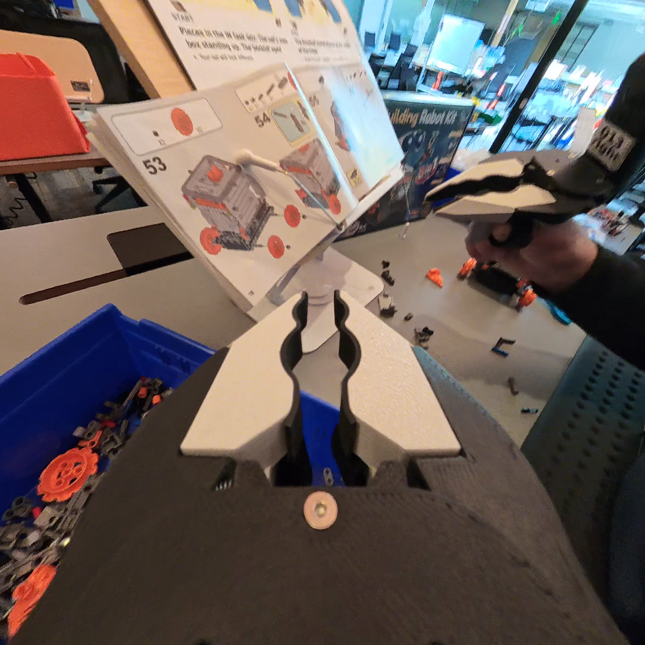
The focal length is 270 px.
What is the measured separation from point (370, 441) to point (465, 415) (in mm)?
26

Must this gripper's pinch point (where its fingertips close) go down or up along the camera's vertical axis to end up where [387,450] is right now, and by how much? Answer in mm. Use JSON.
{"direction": "down", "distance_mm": 46}

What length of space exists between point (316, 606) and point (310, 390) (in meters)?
0.29

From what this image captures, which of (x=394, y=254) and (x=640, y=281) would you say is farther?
(x=394, y=254)

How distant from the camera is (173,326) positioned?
1.148 ft

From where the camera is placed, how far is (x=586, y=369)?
40.5 centimetres

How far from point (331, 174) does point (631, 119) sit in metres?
0.24

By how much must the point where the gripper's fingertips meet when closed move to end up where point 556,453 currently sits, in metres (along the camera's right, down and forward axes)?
(0.267, 0.165, 0.157)

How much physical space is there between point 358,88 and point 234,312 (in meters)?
0.32

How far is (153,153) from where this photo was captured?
150 mm

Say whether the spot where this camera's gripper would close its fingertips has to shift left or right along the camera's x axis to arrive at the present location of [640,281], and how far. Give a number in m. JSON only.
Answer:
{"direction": "right", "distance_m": 0.335}

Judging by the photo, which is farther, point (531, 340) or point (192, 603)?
point (531, 340)

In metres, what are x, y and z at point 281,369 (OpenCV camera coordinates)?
(-0.013, 0.015, 0.085)

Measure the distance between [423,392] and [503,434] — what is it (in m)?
0.02

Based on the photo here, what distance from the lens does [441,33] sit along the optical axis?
4.72m

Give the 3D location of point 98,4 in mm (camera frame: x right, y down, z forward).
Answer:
(-118, -168, 143)

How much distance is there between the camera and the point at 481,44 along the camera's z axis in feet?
15.20

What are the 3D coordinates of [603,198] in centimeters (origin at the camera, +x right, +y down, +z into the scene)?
(25.2, -11.1, 24.3)

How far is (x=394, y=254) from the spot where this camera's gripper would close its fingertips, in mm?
440

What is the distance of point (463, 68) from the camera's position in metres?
4.76

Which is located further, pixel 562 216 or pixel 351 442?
pixel 562 216

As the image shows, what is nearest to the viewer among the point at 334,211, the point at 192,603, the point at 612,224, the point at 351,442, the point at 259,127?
the point at 192,603

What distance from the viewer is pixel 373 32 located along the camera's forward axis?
186.51 inches

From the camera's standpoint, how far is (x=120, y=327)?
9.74 inches

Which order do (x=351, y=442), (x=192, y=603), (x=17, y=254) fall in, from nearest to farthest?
(x=192, y=603)
(x=351, y=442)
(x=17, y=254)

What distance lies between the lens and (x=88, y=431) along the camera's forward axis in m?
0.25

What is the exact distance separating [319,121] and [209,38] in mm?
102
